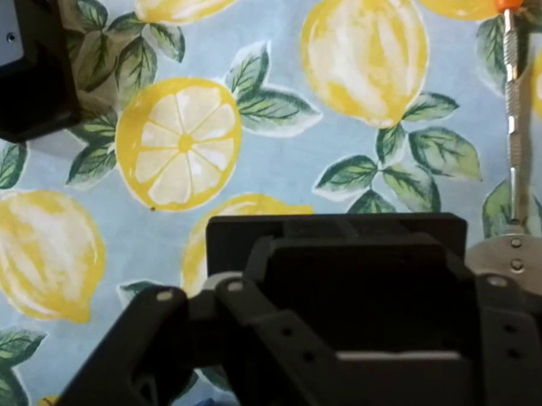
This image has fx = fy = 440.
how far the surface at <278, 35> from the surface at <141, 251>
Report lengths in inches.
5.9 in
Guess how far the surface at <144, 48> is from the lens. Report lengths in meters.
0.269 m
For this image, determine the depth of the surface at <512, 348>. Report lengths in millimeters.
89 mm
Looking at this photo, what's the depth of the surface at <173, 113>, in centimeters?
26.1 cm
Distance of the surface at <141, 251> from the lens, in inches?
9.9 in
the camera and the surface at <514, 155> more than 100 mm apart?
yes
